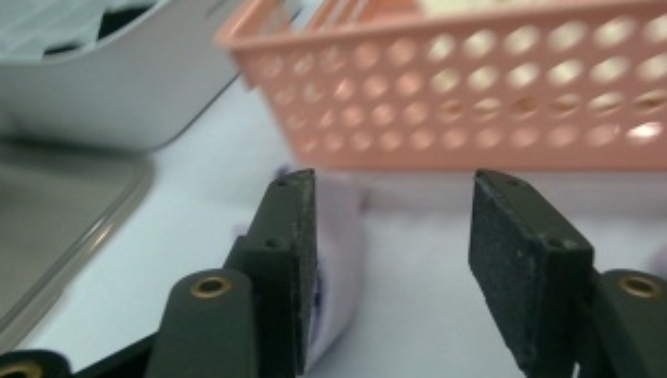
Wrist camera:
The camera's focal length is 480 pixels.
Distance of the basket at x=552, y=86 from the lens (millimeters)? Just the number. 177
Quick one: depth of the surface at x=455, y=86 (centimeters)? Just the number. 19.0
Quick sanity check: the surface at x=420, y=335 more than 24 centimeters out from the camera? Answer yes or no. No
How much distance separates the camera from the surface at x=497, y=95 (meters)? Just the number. 0.187
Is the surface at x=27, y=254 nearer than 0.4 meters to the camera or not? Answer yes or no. Yes
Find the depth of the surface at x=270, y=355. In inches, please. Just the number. 3.1
